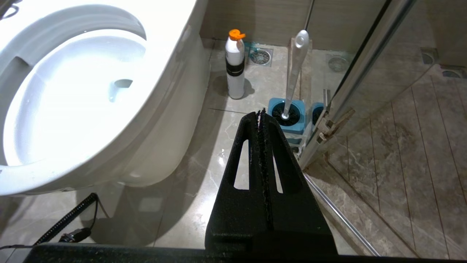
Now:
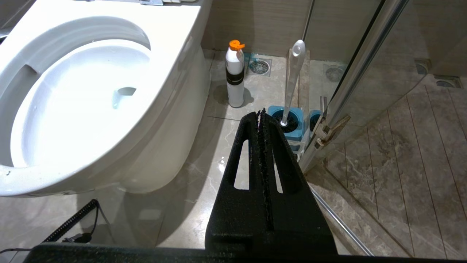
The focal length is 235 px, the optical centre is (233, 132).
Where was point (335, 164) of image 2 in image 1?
[336, 158]
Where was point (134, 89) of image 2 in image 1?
[130, 81]
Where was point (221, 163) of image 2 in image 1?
[221, 156]
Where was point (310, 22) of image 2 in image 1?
[313, 10]
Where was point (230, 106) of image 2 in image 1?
[230, 97]
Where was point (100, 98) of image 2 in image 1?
[96, 91]
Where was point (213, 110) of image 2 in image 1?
[212, 102]
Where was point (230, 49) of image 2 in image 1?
[229, 38]
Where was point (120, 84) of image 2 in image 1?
[116, 76]
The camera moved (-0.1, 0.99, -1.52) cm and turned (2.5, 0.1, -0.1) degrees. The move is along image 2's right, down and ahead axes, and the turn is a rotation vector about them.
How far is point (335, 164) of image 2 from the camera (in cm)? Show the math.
Match in image 1: (336, 158)
Lens distortion: small
Corrected for the turn = (336, 158) rotated by (-2.5, -0.1, 0.1) degrees = (336, 169)
Shift in y = 169 - 164 = 5 px, too small to triangulate
Depth by eye: about 74.2 cm
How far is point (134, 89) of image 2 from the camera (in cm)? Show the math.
Match in image 1: (130, 81)
Lens distortion: small
Corrected for the turn = (130, 81) rotated by (-2.5, -0.1, 0.1) degrees = (130, 91)
Shift in x = 130 - 134 = -4 px, too small to triangulate
Depth by eye: about 66.1 cm
